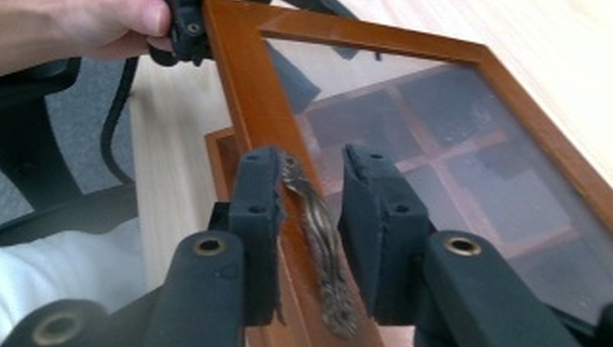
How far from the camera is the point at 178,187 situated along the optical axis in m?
0.315

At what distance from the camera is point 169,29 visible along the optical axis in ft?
0.701

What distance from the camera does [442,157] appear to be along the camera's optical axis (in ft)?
0.692

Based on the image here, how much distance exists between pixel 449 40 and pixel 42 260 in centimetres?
37.6

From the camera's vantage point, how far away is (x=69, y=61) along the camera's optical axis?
352 millimetres

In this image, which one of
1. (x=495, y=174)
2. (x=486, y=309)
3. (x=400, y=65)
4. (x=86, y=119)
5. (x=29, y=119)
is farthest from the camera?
(x=86, y=119)

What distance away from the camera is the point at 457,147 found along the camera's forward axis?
22.0 centimetres

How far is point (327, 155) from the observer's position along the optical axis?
0.579ft

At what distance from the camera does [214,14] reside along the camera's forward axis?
190 millimetres

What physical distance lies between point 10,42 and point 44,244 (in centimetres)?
19.5

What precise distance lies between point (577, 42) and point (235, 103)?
33.7 cm

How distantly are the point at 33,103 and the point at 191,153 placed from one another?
7.73 inches

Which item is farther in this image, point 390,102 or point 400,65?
point 400,65

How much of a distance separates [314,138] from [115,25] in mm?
155

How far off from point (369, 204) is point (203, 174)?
0.829 feet

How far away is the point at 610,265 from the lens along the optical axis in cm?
20.9

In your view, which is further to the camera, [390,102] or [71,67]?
[71,67]

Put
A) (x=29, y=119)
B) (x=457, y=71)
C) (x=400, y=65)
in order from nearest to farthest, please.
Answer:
1. (x=400, y=65)
2. (x=457, y=71)
3. (x=29, y=119)

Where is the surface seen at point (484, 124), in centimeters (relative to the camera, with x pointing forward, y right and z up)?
(24.3, 10.0, 2.8)

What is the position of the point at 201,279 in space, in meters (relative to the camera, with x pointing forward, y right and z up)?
(0.064, -0.016, -0.016)

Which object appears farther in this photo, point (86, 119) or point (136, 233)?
point (86, 119)

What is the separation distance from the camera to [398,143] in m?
0.204

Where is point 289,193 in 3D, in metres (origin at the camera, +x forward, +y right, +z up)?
(0.137, -0.006, -0.006)
